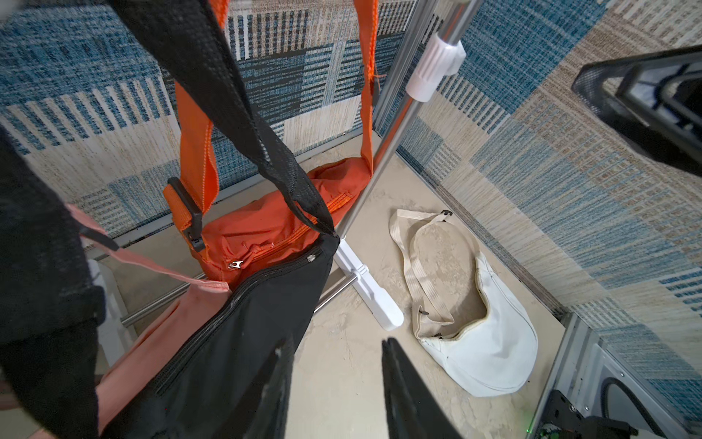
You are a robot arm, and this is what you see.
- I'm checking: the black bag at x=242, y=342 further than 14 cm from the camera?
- yes
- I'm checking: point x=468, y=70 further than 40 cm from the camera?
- yes
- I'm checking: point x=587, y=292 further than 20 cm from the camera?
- yes
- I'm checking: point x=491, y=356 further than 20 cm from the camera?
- yes
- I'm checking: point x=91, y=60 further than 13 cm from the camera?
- yes
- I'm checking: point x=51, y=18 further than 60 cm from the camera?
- no
